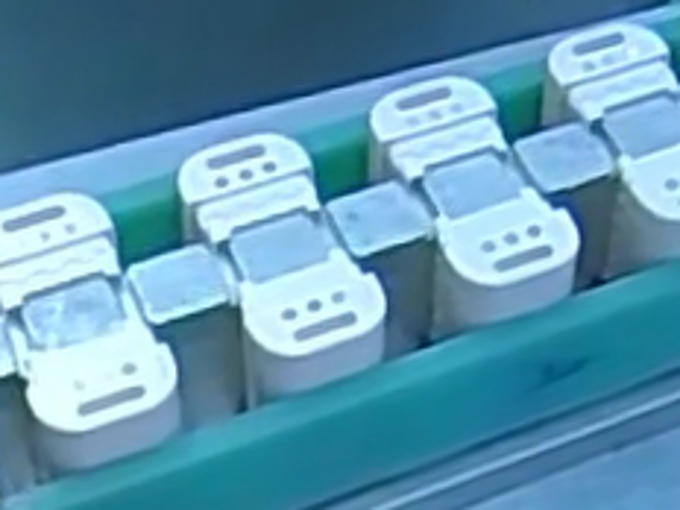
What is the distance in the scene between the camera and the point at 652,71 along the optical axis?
1.016 feet

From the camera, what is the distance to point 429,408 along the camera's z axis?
0.939 ft

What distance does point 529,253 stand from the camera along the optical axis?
28.3cm

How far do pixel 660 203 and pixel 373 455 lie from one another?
61 mm

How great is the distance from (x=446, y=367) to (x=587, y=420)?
0.123 ft

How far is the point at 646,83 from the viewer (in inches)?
12.17

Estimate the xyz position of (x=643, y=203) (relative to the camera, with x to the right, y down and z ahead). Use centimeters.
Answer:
(4.9, -0.8, 29.4)

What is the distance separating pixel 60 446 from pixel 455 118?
8.5cm

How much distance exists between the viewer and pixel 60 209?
28.6 cm

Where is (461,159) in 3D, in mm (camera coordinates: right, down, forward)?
(20, -16, 299)

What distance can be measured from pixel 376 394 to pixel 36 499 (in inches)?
2.07

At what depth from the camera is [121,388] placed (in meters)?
0.267

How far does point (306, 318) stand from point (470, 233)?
3.0 cm

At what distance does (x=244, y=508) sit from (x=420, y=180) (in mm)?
59

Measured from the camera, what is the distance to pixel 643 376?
1.005 ft

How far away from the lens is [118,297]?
0.917 ft

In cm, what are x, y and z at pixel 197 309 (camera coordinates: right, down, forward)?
(-2.1, 0.8, 27.9)

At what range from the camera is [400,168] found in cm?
29.7
